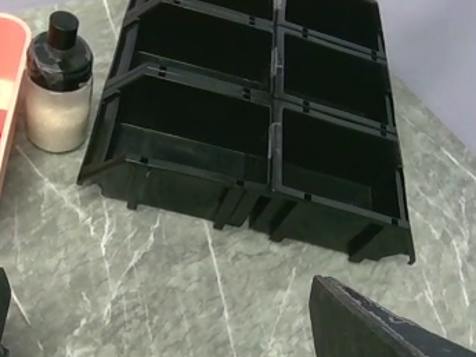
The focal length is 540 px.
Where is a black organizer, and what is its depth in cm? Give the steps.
Location: (246, 105)
Edges: (113, 63), (398, 139)
Size in pixels = sqrt((398 - 113)^2 + (139 - 63)^2) = 295 px
Actual size: about 31.6 cm
Distance = focal length * actual size / size in pixels = 540 * 31.6 / 295 = 57.8 cm
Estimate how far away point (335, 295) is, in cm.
12.5
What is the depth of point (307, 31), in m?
0.625
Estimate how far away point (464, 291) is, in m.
0.583
